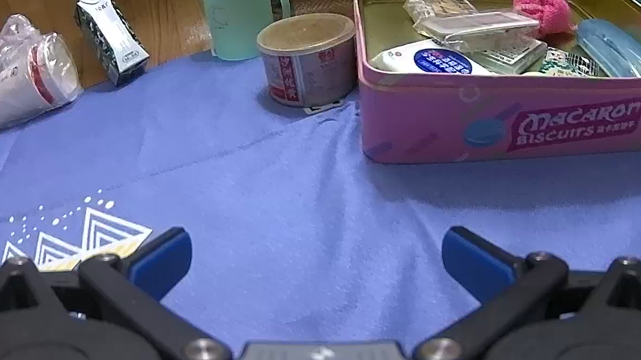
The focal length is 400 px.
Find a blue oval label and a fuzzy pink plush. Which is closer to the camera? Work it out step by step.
Blue oval label: pixel (430, 60), depth ≈ 32.7 cm
Fuzzy pink plush: pixel (541, 4), depth ≈ 36.2 cm
Comparison: 32.7 < 36.2
Closer to the camera: blue oval label
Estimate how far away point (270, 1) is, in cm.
43.5
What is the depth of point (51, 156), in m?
0.322
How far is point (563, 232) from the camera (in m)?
0.199
